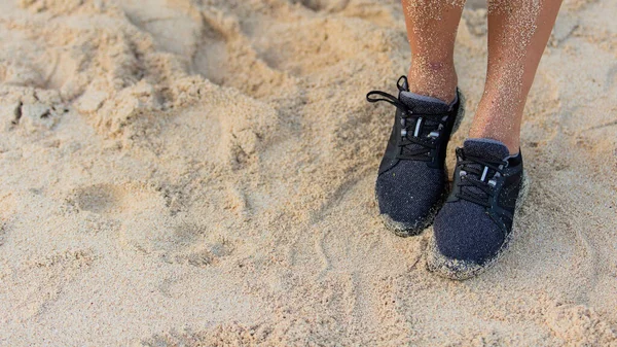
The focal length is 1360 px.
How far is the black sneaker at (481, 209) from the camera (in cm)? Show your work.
Opposite edges: (499, 141), (456, 279)
Real size across the line of sight ≈ 21.1 cm
Apparent size = √((499 - 456)² + (279 - 141)²) = 145 px
Distance from the camera = focal length × real size / apparent size = 1360 × 21.1 / 145 = 197.9 cm
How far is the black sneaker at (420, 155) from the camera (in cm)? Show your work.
Opposite edges: (403, 74), (419, 233)
Real size across the line of sight ≈ 24.0 cm
Apparent size = √((419 - 403)² + (233 - 74)²) = 160 px
Distance from the camera = focal length × real size / apparent size = 1360 × 24.0 / 160 = 204.0 cm
